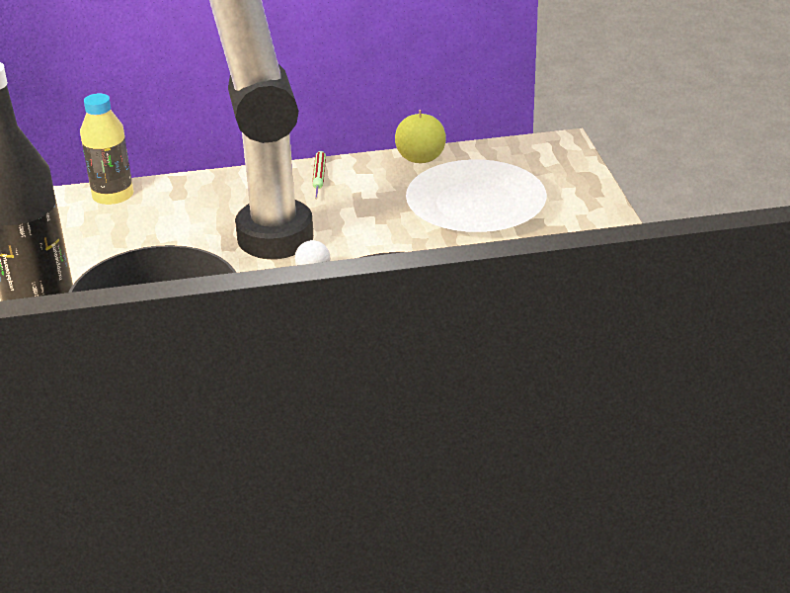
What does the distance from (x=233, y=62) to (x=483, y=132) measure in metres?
0.723

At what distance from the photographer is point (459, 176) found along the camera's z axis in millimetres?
1647

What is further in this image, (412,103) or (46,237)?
(412,103)

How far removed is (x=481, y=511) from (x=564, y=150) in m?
0.770

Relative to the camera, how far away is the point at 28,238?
52.14 inches

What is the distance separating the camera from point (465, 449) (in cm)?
100.4

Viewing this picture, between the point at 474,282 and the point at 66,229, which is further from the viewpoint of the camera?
the point at 66,229

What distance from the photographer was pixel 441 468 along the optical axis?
1.012m

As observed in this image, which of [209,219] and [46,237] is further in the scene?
[209,219]

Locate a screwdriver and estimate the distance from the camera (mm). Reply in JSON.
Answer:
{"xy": [319, 171], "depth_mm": 1658}

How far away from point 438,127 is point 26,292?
569 millimetres

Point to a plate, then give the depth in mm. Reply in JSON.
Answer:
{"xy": [476, 196], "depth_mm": 1616}

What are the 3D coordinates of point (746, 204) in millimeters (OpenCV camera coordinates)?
(819, -215, 3096)

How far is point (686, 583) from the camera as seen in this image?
44.84 inches

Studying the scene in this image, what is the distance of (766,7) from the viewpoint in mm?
4013

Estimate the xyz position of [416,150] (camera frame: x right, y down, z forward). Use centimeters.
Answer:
(2.7, -18.2, 165.9)

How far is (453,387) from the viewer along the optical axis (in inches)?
38.10

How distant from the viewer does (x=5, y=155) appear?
4.212ft

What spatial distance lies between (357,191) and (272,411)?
724 mm
